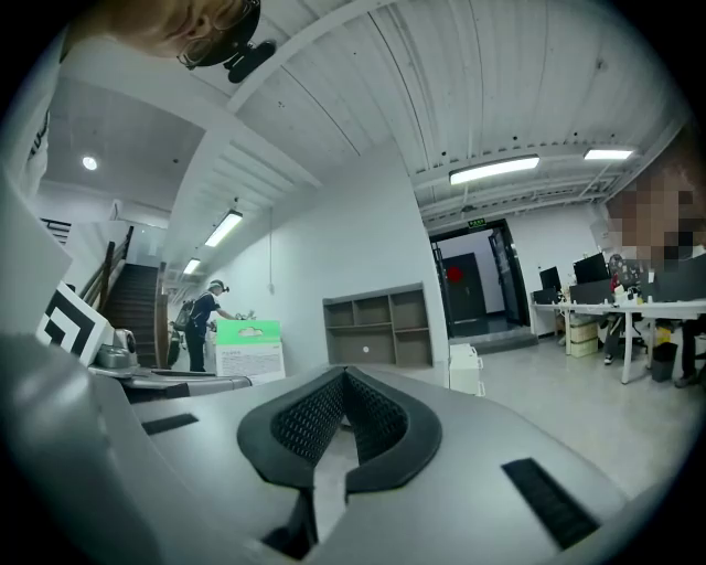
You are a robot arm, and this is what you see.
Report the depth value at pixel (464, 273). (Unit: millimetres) 4586 millimetres
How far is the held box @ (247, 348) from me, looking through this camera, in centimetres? 14 centimetres
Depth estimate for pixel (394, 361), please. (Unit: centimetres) 124 centimetres
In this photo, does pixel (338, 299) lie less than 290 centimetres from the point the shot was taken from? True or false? true
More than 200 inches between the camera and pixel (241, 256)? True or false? false
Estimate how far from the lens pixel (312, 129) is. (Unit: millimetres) 1241 millimetres
